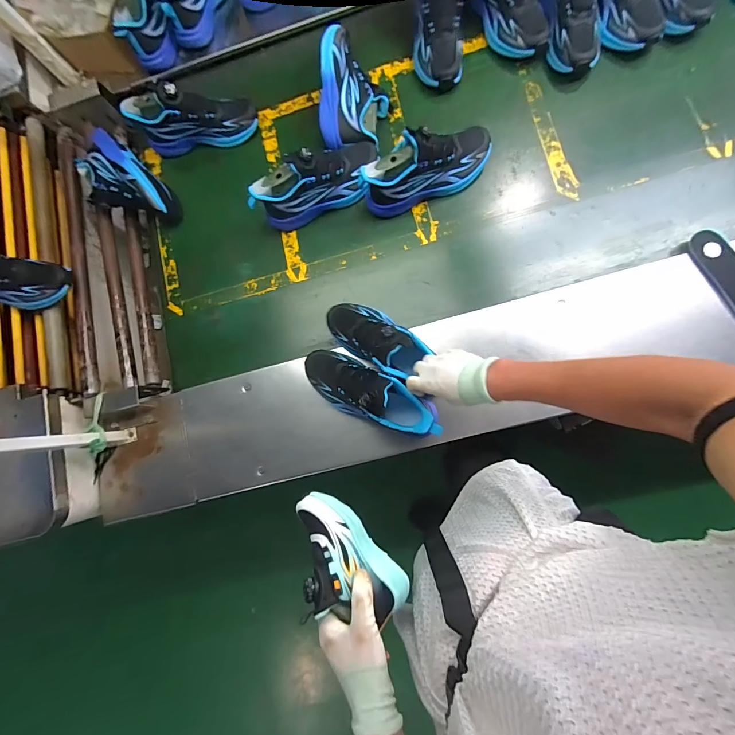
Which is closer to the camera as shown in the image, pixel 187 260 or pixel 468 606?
pixel 468 606

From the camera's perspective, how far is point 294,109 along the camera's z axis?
87.3cm

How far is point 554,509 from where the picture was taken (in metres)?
0.441

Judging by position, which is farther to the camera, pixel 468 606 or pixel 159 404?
pixel 159 404

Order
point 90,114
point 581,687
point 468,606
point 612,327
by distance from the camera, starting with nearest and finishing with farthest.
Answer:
point 581,687
point 468,606
point 612,327
point 90,114

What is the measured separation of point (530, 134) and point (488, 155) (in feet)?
0.364

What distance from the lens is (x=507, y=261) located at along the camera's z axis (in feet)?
2.502

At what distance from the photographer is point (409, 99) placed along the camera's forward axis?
0.825m

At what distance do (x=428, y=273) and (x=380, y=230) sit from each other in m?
0.163

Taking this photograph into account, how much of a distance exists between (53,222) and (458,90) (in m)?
1.045

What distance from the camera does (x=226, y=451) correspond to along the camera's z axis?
0.752m

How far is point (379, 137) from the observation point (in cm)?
82.6

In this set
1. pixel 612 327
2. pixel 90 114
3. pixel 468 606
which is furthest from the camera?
pixel 90 114

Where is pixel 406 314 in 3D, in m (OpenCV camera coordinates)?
(0.086, -0.117, 0.786)

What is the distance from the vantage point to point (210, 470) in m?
0.752

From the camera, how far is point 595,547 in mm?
343

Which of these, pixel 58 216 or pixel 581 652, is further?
pixel 58 216

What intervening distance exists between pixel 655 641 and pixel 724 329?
735mm

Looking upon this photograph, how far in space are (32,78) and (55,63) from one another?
7.2 cm

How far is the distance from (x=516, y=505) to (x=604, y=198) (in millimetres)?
662

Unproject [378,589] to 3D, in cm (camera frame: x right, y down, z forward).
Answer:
(1.4, 28.4, 45.6)

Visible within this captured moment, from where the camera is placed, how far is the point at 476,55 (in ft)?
2.702

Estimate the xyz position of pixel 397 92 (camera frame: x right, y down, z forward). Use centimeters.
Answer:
(7.0, -63.9, 82.7)
